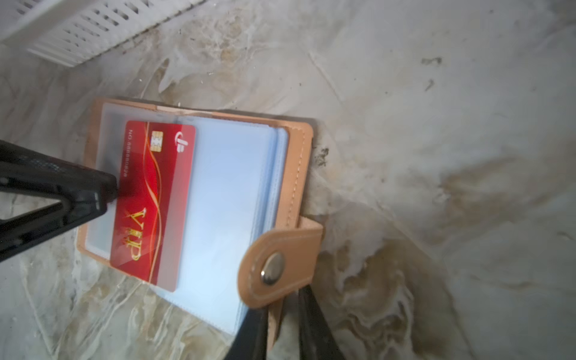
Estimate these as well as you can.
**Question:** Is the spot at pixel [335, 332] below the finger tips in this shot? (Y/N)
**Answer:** Y.

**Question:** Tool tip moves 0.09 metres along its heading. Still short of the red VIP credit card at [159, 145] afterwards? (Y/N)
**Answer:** N.

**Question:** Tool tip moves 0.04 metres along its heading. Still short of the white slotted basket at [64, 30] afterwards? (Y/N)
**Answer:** Y.

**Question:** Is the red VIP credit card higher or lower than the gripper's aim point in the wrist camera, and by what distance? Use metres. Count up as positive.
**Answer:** 0.052

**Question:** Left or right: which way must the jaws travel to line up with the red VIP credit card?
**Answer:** left

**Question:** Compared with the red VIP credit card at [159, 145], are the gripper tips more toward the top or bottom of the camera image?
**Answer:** Bottom.

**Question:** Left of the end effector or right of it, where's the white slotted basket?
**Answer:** left

